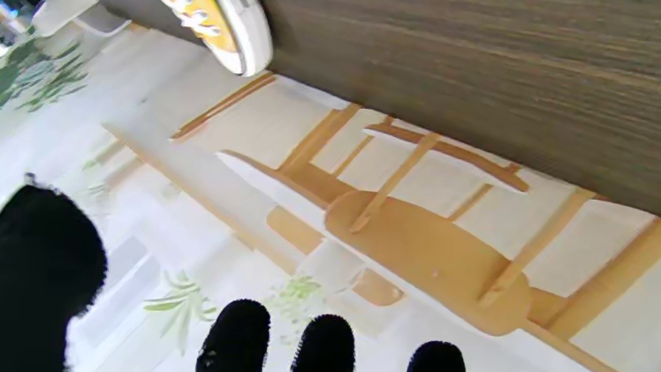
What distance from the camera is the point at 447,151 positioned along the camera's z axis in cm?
36.8

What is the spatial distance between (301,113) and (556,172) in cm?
22.3

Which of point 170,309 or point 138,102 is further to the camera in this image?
point 138,102

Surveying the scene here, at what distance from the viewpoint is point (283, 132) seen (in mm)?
449

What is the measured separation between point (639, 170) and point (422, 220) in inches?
4.82

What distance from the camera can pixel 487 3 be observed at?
26.5 cm

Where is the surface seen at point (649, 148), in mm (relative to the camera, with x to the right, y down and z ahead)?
(158, -18, 258)

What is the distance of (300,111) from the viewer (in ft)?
1.495

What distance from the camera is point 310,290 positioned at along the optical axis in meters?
0.345

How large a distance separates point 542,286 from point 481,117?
0.390 ft

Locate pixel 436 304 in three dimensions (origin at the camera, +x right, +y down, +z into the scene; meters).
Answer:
(0.065, 0.074, 0.300)

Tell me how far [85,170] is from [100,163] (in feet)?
0.072

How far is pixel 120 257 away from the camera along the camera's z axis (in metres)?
0.433

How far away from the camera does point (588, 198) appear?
309mm

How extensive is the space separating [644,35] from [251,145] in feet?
1.027

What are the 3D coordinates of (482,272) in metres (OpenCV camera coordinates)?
(0.092, 0.053, 0.299)

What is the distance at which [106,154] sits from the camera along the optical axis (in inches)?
21.16

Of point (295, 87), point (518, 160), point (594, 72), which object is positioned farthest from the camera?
point (295, 87)

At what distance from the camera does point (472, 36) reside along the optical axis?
29.2 cm

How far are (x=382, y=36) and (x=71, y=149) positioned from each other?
42.0cm

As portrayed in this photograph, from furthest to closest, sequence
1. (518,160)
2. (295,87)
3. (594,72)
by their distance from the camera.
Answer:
(295,87)
(518,160)
(594,72)

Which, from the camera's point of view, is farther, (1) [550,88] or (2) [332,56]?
(2) [332,56]
